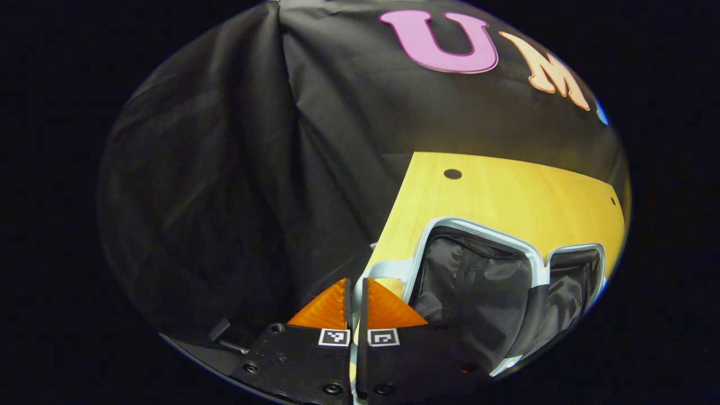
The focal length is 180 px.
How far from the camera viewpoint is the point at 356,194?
0.796 m

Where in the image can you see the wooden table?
(506, 191)

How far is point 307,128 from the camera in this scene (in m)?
0.593

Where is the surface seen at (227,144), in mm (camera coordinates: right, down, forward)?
(-376, -197, 385)

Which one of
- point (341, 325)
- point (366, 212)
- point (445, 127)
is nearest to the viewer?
point (341, 325)

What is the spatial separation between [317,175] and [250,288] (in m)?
0.555

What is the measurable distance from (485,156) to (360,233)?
718 mm

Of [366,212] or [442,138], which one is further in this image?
[366,212]

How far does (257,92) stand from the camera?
40.0 centimetres

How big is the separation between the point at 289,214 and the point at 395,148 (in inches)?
18.34

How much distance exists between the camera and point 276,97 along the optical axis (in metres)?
0.461

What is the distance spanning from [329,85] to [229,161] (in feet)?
1.329

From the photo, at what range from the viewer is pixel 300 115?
55.7cm

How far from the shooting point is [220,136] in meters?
0.357

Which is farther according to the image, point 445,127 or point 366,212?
point 366,212

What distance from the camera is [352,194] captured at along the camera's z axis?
2.610 ft

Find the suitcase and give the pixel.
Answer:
[478, 228]

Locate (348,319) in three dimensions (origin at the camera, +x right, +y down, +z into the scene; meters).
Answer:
(-0.006, 0.072, 0.081)

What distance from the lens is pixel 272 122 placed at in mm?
492
